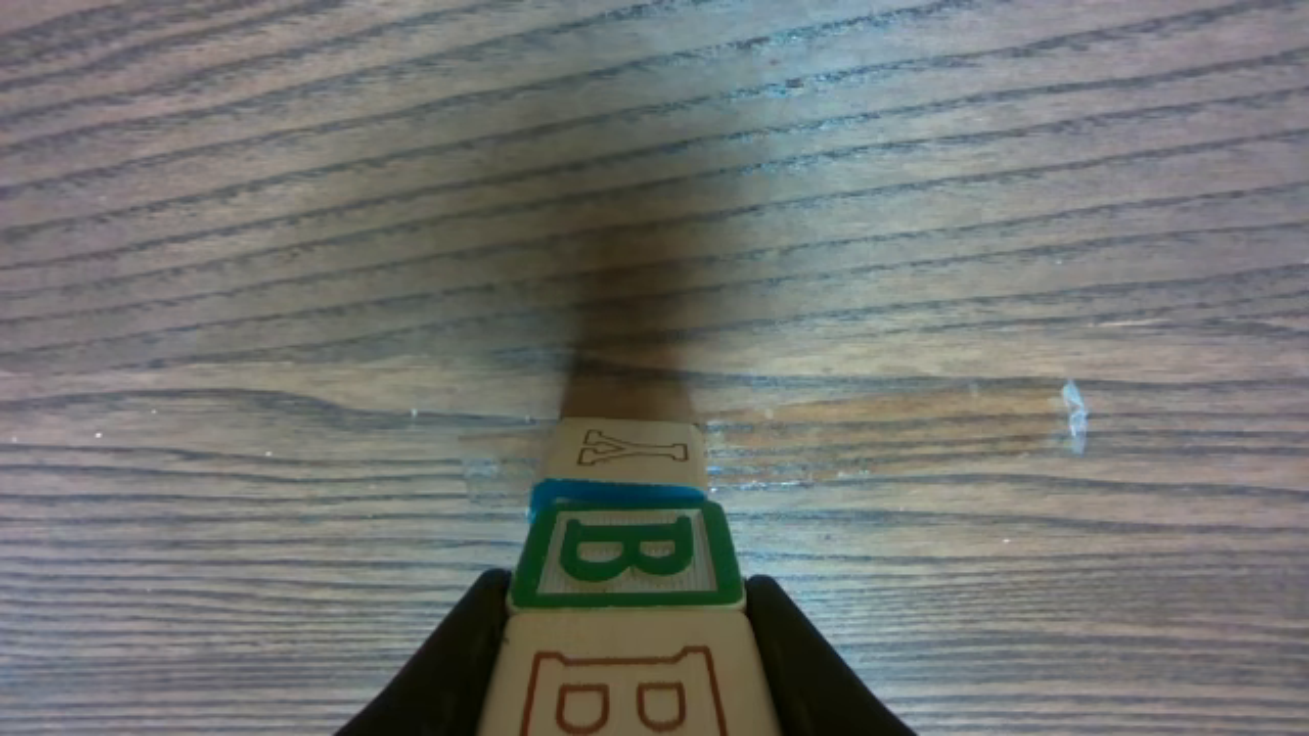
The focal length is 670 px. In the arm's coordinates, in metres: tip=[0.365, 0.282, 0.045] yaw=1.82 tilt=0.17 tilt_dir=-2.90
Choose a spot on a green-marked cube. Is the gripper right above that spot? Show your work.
Green-marked cube: pixel (643, 555)
Spot straight below the gripper: (648, 467)
Gap right in the picture: about -0.001 m
Gap up in the picture: about 0.009 m, ignoring height (the point only appears below the landing spot because of the viewpoint)
Picture right, in the arm's axes = (cos(yaw), sin(yaw)) = (cos(1.82), sin(1.82)) = (-0.247, 0.969)
Picture up, in the arm's axes = (-sin(yaw), cos(yaw)) = (-0.969, -0.247)
Move = gap right * picture right + gap up * picture up = -0.001 * (-0.247, 0.969) + 0.009 * (-0.969, -0.247) = (-0.008, -0.003) m
New position = tip + move = (0.365, 0.282) + (-0.008, -0.003) = (0.357, 0.279) m
Distance to move = sqrt((-0.008)^2 + (-0.003)^2) = 0.009 m
Lined up (within 0.02 m)? 0.009 < 0.02, so yes
